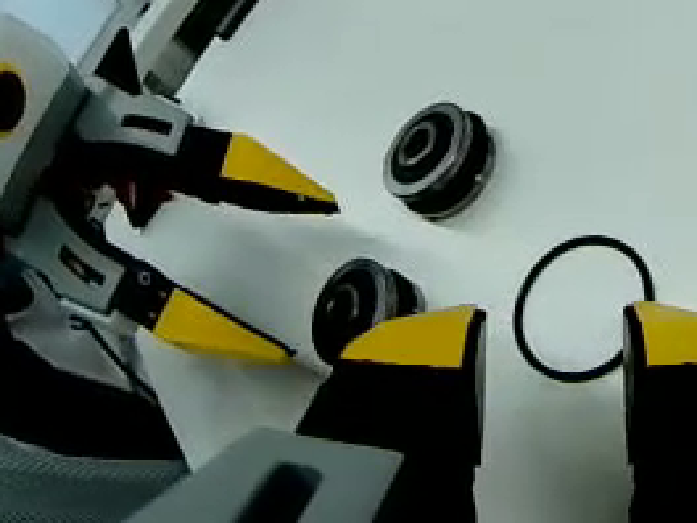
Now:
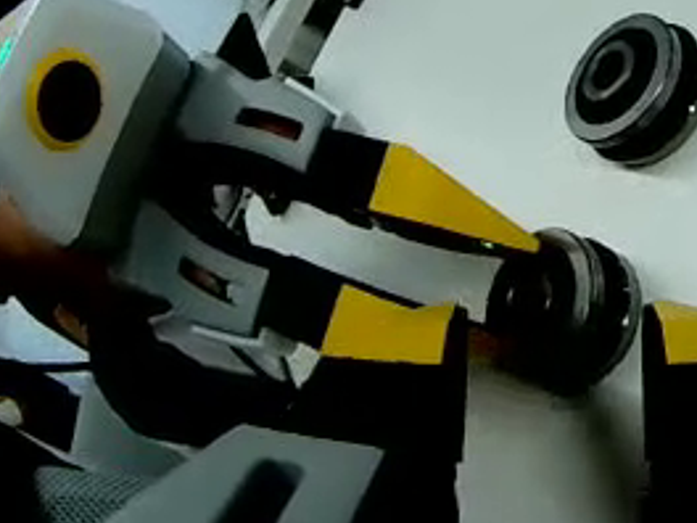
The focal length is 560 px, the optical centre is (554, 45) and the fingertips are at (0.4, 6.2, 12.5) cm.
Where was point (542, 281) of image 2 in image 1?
[353, 296]
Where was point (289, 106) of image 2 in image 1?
[160, 112]
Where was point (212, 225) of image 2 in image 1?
[86, 224]
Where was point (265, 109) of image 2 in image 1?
[142, 114]
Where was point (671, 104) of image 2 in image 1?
[460, 174]
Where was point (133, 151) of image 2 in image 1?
[42, 146]
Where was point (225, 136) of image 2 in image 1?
[115, 135]
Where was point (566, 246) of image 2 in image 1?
[373, 272]
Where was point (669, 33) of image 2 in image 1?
[464, 119]
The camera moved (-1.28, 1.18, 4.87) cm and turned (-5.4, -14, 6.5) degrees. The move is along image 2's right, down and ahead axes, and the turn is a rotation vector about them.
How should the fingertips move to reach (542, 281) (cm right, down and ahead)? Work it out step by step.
In image 1: (353, 296)
Lens distortion: too large to triangulate
Depth ~ 13.1 cm
Right of the camera ~ -0.3 cm
Down from the camera ~ 5.9 cm
From the fingertips = (right, down, depth) - fingertips = (-0.3, 5.9, 13.1) - (0.4, 6.2, 12.5) = (-0.7, -0.3, 0.6) cm
Is that point where the fingertips would close? maybe
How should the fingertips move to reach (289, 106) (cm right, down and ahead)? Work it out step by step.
In image 1: (160, 112)
Lens distortion: too large to triangulate
Depth ~ 15.4 cm
Right of the camera ~ -8.0 cm
Down from the camera ~ 1.8 cm
From the fingertips = (right, down, depth) - fingertips = (-8.0, 1.8, 15.4) - (0.4, 6.2, 12.5) = (-8.4, -4.4, 2.9) cm
Is that point where the fingertips would close? no
